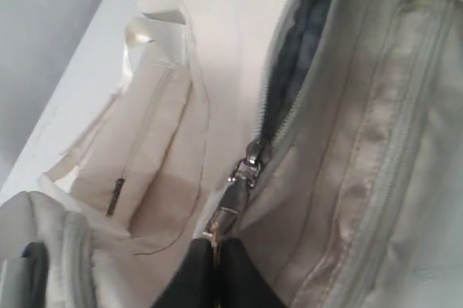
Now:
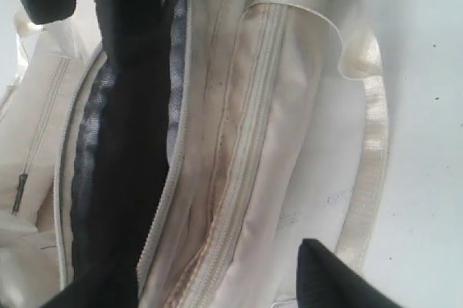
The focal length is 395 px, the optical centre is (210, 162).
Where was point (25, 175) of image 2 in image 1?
[122, 180]
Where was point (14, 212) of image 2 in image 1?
[109, 215]
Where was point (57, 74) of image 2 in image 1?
[161, 83]
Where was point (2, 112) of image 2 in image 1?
[103, 118]
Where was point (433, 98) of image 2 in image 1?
out of view
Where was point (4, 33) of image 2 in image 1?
[112, 44]
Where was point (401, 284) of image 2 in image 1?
out of view
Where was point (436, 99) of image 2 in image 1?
out of view
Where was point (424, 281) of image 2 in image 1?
out of view
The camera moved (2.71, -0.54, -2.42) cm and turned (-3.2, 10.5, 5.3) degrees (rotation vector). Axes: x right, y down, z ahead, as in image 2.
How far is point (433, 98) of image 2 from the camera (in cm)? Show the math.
In image 1: out of view, so can't triangulate
Estimated depth: about 28.4 cm
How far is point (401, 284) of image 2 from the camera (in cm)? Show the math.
In image 1: out of view, so can't triangulate
Estimated depth: about 24.9 cm
